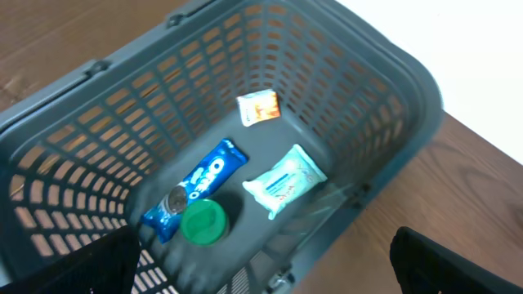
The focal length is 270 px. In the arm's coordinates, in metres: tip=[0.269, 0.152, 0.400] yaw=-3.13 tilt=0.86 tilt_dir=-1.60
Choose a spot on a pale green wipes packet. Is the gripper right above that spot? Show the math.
Pale green wipes packet: pixel (295, 175)
Where the gripper would land: (250, 254)
Gap right in the picture ≈ 0.077 m
Gap up in the picture ≈ 0.133 m
Picture right, in the arm's axes = (cos(yaw), sin(yaw)) = (cos(-3.13), sin(-3.13)) = (-1.000, -0.012)
Picture up, in the arm's axes = (-sin(yaw), cos(yaw)) = (0.012, -1.000)
Move = gap right × picture right + gap up × picture up = 0.077 × (-1.000, -0.012) + 0.133 × (0.012, -1.000) = (-0.075, -0.134) m
Goal = tip + move = (0.269, 0.152) + (-0.075, -0.134) = (0.194, 0.018) m
Length of the move = √((-0.075)² + (-0.134)²) = 0.154 m
Lined up (within 0.02 m)? 0.154 ≥ 0.02, so no
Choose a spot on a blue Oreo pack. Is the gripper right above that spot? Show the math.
Blue Oreo pack: pixel (225, 158)
Where the gripper would land: (250, 254)
Gap right in the picture ≈ -0.048 m
Gap up in the picture ≈ 0.161 m
Picture right, in the arm's axes = (cos(yaw), sin(yaw)) = (cos(-3.13), sin(-3.13)) = (-1.000, -0.012)
Picture up, in the arm's axes = (-sin(yaw), cos(yaw)) = (0.012, -1.000)
Move = gap right × picture right + gap up × picture up = -0.048 × (-1.000, -0.012) + 0.161 × (0.012, -1.000) = (0.050, -0.160) m
Goal = tip + move = (0.269, 0.152) + (0.050, -0.160) = (0.319, -0.008) m
Length of the move = √(0.050² + (-0.160)²) = 0.168 m
Lined up (within 0.02 m)? 0.168 ≥ 0.02, so no
